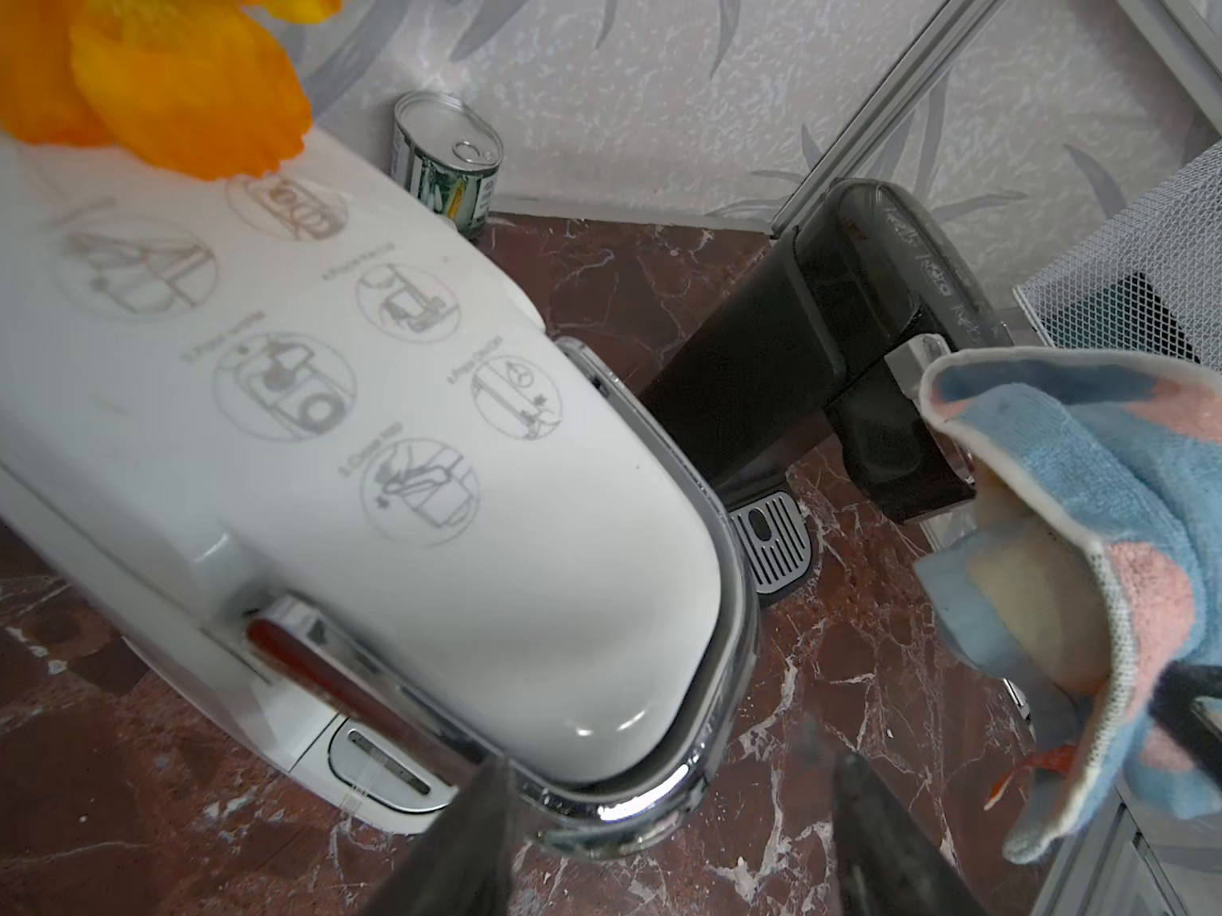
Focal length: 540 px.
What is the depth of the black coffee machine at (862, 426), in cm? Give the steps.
Actual size ≈ 17.3 cm
Endpoints: (762, 263), (917, 516)
Size in pixels = √((917 − 762)² + (516 − 263)²) = 297 px
Distance = focal length × actual size ÷ size in pixels = 540 × 17.3 ÷ 297 = 31.5 cm
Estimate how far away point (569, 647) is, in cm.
11.8
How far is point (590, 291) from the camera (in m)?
0.498
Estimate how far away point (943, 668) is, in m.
0.546
